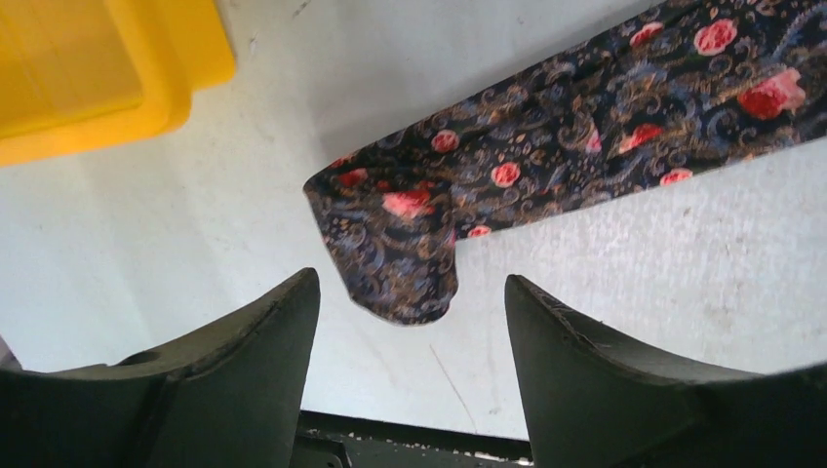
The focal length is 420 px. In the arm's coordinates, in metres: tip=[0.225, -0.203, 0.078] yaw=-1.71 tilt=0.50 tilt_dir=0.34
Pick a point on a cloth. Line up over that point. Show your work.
Cloth: pixel (682, 95)
Where the gripper would land: (424, 253)
Gap right in the image ≈ 0.089 m
Gap up in the image ≈ 0.061 m
Image right, in the arm's axes = (cos(yaw), sin(yaw)) = (cos(-1.71), sin(-1.71)) = (-0.139, -0.990)
Image up, in the arm's axes = (-sin(yaw), cos(yaw)) = (0.990, -0.139)
Move = gap right × image right + gap up × image up = 0.089 × (-0.139, -0.990) + 0.061 × (0.990, -0.139) = (0.048, -0.097) m
Target = tip + move = (0.225, -0.203) + (0.048, -0.097) = (0.273, -0.300) m
Length of the move = √(0.048² + (-0.097)²) = 0.108 m
Lined up to begin with (within 0.02 m)? 0.108 ≥ 0.02, so no
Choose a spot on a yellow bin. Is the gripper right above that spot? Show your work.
Yellow bin: pixel (107, 60)
Where the gripper would land: (424, 253)
Gap right in the image ≈ -0.183 m
Gap up in the image ≈ 0.069 m
Image right, in the arm's axes = (cos(yaw), sin(yaw)) = (cos(-1.71), sin(-1.71)) = (-0.139, -0.990)
Image up, in the arm's axes = (-sin(yaw), cos(yaw)) = (0.990, -0.139)
Move = gap right × image right + gap up × image up = -0.183 × (-0.139, -0.990) + 0.069 × (0.990, -0.139) = (0.094, 0.172) m
Target = tip + move = (0.225, -0.203) + (0.094, 0.172) = (0.319, -0.031) m
Length of the move = √(0.094² + 0.172²) = 0.196 m
Lined up (within 0.02 m)? 0.196 ≥ 0.02, so no
